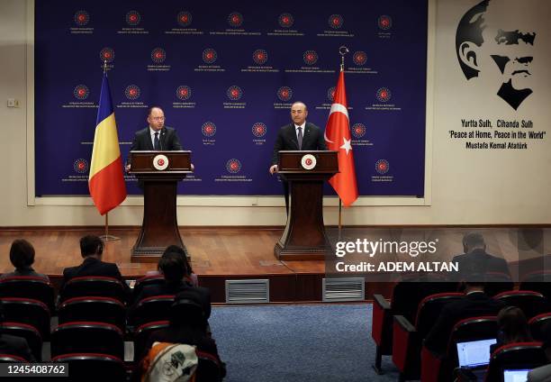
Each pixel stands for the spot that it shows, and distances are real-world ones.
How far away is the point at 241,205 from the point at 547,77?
4563 millimetres

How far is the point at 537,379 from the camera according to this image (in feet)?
11.2

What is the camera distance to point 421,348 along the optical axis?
5.27 meters

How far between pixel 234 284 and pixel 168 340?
12.7 feet

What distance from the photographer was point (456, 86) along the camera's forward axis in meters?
11.1

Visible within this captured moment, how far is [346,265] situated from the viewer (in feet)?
27.9

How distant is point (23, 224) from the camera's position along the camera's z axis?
1058cm

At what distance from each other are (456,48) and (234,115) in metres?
3.12

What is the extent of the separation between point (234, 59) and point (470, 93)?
10.6 ft

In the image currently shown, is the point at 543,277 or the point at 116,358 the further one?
the point at 543,277

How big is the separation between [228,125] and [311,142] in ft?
5.51

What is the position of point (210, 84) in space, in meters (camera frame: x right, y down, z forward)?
(-0.84, -1.38, 10.67)

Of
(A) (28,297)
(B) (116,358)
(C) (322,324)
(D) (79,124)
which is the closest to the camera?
(B) (116,358)

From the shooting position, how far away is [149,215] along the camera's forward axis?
8352 mm

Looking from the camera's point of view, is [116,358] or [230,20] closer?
[116,358]

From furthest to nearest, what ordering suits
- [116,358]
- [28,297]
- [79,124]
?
1. [79,124]
2. [28,297]
3. [116,358]

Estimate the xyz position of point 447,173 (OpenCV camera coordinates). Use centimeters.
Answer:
(233, -24, 1123)

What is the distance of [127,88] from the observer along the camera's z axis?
10.5m

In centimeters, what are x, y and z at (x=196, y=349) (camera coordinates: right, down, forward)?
(-38, 77, 400)

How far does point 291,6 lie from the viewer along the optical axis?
10742mm

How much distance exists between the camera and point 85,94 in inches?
412

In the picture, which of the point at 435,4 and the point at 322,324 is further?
the point at 435,4

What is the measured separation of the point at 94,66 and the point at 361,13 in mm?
3539
